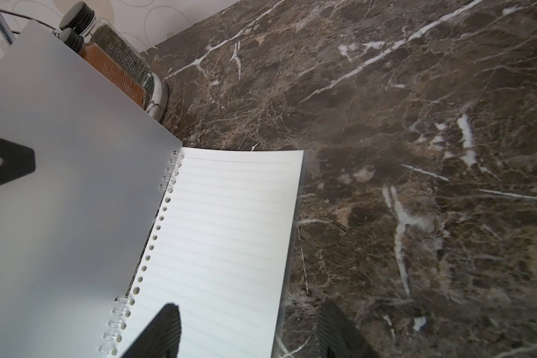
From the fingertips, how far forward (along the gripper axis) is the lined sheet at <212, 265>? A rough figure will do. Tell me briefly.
Close to 101 mm.
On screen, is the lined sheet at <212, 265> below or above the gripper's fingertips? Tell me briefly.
The lined sheet at <212, 265> appears above the gripper's fingertips in the picture.
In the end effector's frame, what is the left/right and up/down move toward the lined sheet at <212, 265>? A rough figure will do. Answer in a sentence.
Move 34 mm to the left and 79 mm down.
